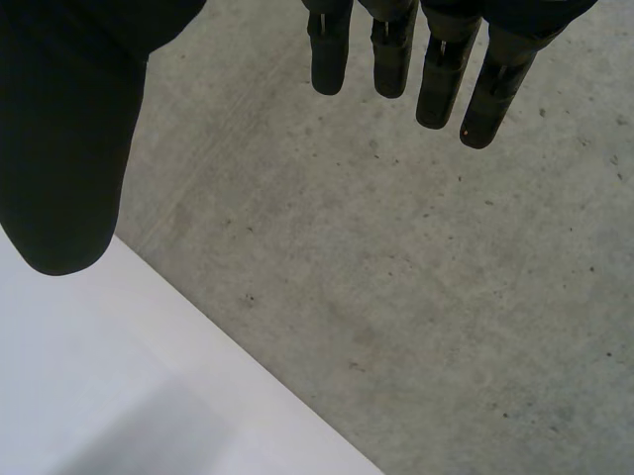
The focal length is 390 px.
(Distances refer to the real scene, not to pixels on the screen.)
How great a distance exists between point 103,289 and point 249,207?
9.75 inches

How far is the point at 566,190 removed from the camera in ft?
1.866

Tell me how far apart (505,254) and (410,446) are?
34.8 centimetres

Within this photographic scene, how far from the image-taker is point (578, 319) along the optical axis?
1.901 feet

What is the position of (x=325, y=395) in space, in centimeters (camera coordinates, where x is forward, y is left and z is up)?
(65.2, -2.0, -27.0)

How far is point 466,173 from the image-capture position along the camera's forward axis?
593 millimetres

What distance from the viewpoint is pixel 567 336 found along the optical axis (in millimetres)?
584

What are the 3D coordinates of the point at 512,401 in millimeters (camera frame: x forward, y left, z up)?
(605, -311, -262)

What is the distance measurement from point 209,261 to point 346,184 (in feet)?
0.870

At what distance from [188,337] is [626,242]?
65.6 centimetres

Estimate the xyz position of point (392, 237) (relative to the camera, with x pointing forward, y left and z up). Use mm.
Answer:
(618, -125, -4)

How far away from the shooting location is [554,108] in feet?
1.849

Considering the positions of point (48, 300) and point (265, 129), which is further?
point (265, 129)

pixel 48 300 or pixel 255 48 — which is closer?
pixel 48 300

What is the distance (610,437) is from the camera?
585 millimetres

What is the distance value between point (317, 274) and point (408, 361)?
203 millimetres

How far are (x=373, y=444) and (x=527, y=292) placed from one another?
13.78 inches

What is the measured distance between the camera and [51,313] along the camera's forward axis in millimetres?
452

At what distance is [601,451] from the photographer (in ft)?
1.930

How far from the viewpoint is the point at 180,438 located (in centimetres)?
41.9
